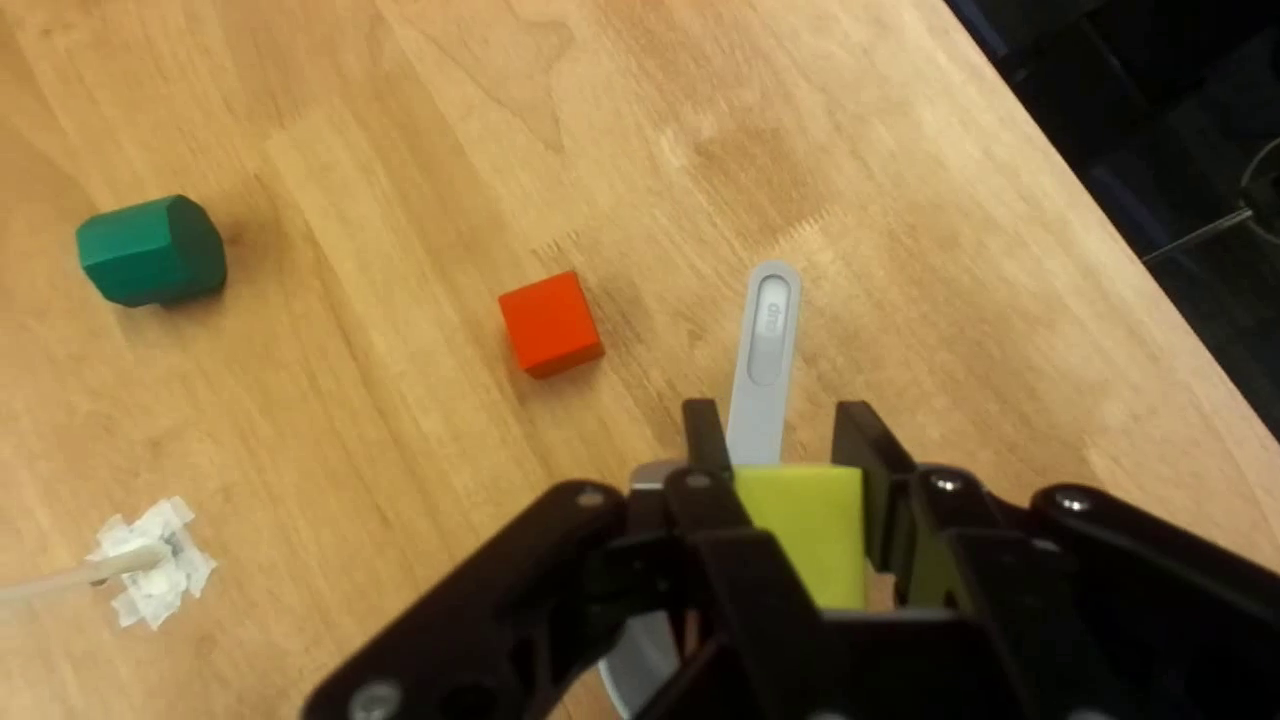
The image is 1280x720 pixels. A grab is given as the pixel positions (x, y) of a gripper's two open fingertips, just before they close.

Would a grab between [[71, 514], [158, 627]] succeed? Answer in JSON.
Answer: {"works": true}

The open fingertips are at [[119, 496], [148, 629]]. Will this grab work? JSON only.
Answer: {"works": true}

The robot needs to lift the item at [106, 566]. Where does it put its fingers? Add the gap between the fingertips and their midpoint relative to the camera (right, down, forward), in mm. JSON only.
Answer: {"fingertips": [[99, 534], [113, 604]], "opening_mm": 29, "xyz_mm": [-218, 84, 299]}

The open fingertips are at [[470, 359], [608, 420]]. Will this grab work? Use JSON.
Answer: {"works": false, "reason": "slips"}

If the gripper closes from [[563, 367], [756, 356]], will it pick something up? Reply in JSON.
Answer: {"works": false, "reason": "finger_hits_object"}

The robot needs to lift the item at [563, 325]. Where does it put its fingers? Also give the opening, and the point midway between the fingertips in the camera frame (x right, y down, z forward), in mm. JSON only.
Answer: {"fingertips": [[495, 354], [617, 309]], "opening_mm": 55, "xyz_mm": [-37, -13, 310]}

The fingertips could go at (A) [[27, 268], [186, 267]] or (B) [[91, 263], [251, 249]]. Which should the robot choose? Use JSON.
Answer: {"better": "B", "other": "finger_hits_object"}

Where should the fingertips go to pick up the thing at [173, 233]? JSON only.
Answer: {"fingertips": [[166, 186], [169, 345]]}

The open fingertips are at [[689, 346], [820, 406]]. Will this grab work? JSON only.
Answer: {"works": true}

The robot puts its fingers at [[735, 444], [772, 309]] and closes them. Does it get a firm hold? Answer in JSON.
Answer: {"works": false, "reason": "too_narrow"}

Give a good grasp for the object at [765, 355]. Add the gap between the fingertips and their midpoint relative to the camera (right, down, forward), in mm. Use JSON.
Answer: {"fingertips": [[702, 358], [807, 376]], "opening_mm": 41, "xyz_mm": [43, 2, 284]}

